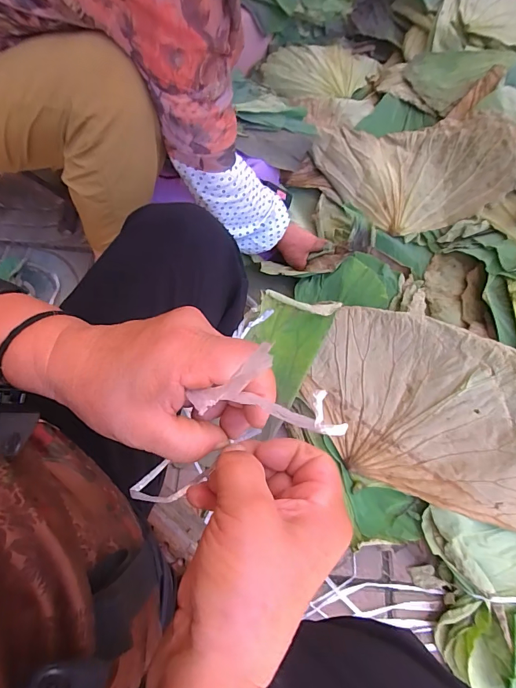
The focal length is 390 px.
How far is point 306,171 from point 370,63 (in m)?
0.47

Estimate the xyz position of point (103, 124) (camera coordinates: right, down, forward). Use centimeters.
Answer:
(-19.1, -26.9, 47.1)

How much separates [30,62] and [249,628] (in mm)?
624

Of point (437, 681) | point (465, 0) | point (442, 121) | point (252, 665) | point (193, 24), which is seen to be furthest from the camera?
point (465, 0)

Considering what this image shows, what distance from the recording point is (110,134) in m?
0.48

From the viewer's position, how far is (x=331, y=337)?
0.71 meters

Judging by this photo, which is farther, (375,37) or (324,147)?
(375,37)

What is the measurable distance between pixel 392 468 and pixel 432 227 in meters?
0.49

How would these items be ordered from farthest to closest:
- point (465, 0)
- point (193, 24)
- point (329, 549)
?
point (465, 0) → point (193, 24) → point (329, 549)

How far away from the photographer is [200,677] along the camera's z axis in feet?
0.49

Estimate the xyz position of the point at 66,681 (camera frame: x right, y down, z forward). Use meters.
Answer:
(-0.074, 0.129, 0.146)

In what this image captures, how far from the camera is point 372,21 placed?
1.13 m

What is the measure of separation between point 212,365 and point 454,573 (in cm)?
62.4

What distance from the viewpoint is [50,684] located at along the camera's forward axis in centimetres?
14.3

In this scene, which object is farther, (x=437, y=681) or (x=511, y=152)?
(x=511, y=152)

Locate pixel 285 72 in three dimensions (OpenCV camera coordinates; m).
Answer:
(0.068, -0.729, 1.057)

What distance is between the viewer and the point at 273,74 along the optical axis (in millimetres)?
1066

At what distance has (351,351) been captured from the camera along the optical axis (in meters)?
0.72

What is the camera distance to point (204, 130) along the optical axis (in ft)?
1.66

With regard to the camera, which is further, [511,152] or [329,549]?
[511,152]

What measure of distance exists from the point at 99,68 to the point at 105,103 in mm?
36

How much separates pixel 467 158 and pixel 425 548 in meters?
0.74

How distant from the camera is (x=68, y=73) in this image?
1.504ft
